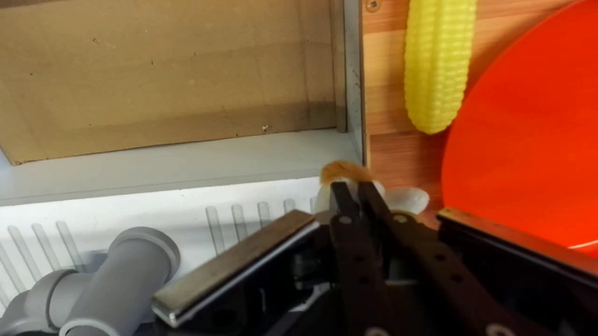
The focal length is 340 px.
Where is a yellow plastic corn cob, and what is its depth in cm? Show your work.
Location: (437, 67)
Edge pixels: (404, 62), (468, 68)
Span in pixels = √((468 - 404)² + (68 - 62)²) = 64 px
Real span ≈ 3.1 cm
Distance = focal length × real span / span in pixels = 340 × 3.1 / 64 = 16.5 cm
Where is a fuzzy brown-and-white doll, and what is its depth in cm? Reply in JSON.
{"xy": [344, 171], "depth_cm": 17.5}
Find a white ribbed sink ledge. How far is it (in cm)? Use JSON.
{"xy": [188, 210], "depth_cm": 24.4}
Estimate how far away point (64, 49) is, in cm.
29.0
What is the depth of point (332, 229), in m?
0.120
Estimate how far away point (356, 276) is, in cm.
9.0
